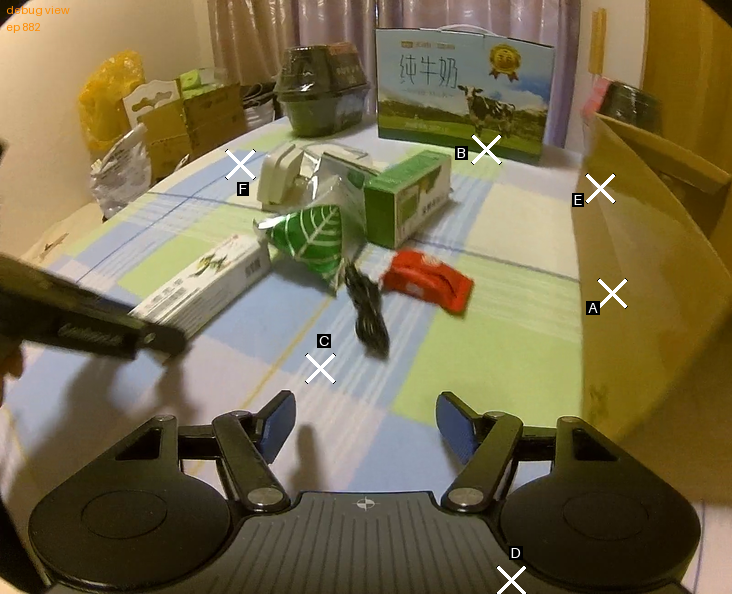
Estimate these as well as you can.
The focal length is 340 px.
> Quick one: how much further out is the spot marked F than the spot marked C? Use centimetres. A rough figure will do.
27cm
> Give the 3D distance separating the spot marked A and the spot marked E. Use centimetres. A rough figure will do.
11cm
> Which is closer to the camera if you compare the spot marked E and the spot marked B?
The spot marked E
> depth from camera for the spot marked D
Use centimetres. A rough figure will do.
4cm
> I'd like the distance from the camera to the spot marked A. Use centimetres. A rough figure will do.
17cm
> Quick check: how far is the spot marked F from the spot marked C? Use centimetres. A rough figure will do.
42cm
